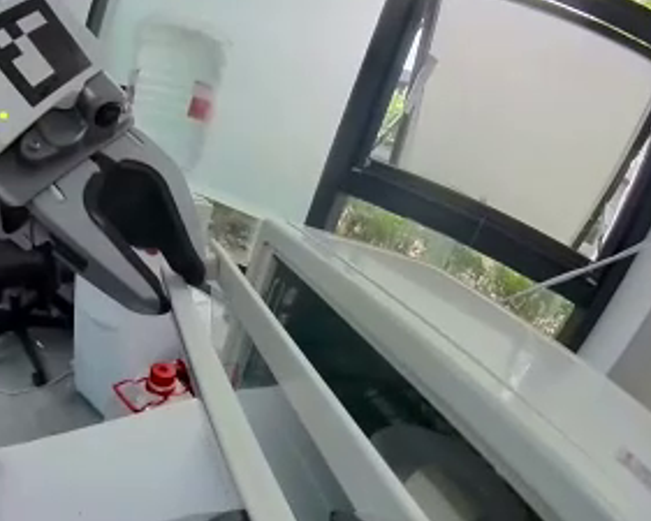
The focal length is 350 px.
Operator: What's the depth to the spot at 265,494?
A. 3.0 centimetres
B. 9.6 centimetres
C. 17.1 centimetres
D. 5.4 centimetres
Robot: B. 9.6 centimetres
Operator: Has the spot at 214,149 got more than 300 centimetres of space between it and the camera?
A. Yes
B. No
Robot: B. No
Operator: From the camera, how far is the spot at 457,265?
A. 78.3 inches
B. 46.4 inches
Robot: B. 46.4 inches
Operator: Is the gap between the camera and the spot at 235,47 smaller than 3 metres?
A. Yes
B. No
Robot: A. Yes
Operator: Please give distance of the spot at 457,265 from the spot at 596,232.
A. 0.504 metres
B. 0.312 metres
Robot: A. 0.504 metres
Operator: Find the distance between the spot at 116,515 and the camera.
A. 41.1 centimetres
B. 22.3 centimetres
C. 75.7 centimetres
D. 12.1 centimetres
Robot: B. 22.3 centimetres
